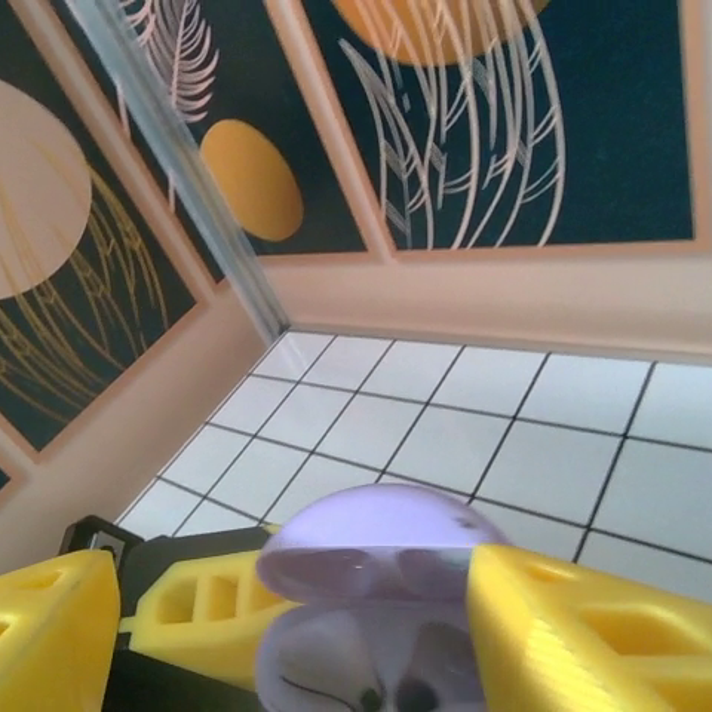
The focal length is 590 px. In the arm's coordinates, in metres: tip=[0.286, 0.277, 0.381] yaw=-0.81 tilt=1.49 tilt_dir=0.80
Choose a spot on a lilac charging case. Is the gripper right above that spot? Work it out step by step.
Lilac charging case: at (373, 559)
Where the gripper would land: (336, 642)
Offset right in the picture ≈ 0.011 m
Offset up in the picture ≈ 0.006 m
Picture right, in the arm's axes = (cos(yaw), sin(yaw)) = (cos(-0.81), sin(-0.81)) = (0.689, -0.724)
Picture up, in the arm's axes = (-sin(yaw), cos(yaw)) = (0.724, 0.689)
Move = offset right × picture right + offset up × picture up = 0.011 × (0.689, -0.724) + 0.006 × (0.724, 0.689) = (0.012, -0.004) m
New position = tip + move = (0.286, 0.277) + (0.012, -0.004) = (0.298, 0.273) m
Length of the move = √(0.012² + (-0.004)²) = 0.013 m
Lined up (within 0.02 m)? 0.013 < 0.02, so yes
